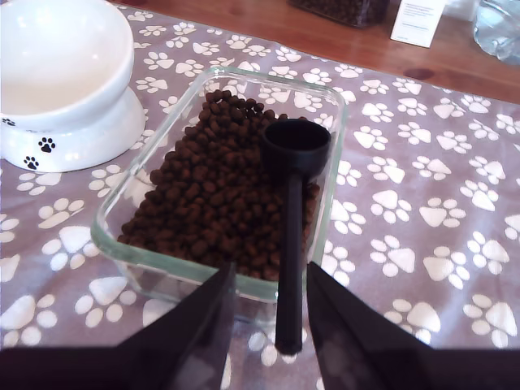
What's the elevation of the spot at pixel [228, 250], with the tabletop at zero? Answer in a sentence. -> It's 4.5 centimetres up.
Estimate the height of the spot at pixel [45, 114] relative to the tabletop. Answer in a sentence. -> It's 5.2 centimetres up.
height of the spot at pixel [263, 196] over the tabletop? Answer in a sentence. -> Its height is 4.0 centimetres.
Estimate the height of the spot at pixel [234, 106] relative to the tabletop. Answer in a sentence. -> It's 4.1 centimetres up.
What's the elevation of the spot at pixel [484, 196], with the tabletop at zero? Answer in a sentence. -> Its height is 0.0 centimetres.
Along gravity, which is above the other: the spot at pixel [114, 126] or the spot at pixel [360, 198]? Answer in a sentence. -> The spot at pixel [114, 126] is higher.
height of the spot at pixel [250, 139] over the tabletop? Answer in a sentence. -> Its height is 2.8 centimetres.
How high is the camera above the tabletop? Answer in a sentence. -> The camera is at 20.9 centimetres.
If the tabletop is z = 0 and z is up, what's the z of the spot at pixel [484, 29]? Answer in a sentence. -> It's 2.4 centimetres up.
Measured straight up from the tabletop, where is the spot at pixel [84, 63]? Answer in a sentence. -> Its height is 4.7 centimetres.
